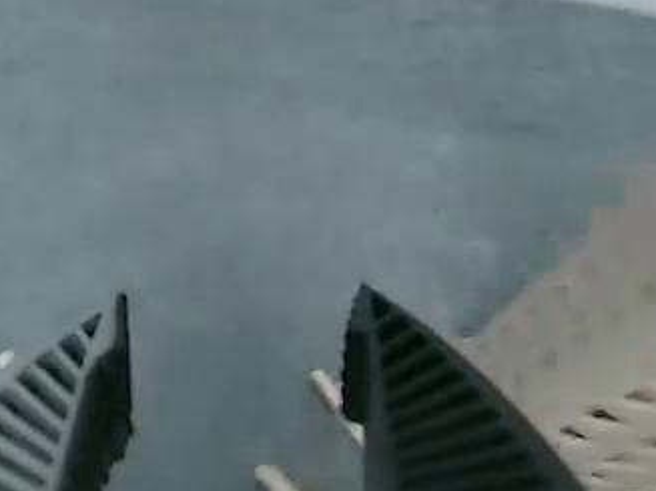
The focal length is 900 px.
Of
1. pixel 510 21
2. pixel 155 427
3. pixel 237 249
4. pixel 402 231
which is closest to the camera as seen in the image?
pixel 155 427

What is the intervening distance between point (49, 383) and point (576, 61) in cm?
43.7

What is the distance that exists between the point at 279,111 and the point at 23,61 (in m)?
0.12

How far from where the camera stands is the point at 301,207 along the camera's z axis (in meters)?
0.38

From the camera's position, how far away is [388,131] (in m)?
0.42

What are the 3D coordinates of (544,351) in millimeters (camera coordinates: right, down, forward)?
(63, 31, 283)

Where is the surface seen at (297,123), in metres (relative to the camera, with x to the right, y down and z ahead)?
(-0.013, -0.055, 0.407)

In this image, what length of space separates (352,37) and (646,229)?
0.23m

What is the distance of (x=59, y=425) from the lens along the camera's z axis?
0.324ft

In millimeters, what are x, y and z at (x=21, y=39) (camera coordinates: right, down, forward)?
(-133, -90, 377)

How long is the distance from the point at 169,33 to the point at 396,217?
133 mm

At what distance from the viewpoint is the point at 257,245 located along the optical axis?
366 millimetres

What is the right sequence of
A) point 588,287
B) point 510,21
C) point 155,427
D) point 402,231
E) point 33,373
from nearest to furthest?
point 33,373 < point 588,287 < point 155,427 < point 402,231 < point 510,21

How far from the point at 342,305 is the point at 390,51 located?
0.15 metres

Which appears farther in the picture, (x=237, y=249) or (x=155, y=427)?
(x=237, y=249)

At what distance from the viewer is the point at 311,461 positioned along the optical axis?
0.33 m

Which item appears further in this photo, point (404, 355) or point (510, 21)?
point (510, 21)

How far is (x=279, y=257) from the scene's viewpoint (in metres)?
0.37

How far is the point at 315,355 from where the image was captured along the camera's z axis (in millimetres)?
351

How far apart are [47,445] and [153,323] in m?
0.24

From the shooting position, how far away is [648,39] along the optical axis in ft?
1.71

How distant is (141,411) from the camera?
0.32 metres

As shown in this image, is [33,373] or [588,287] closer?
[33,373]
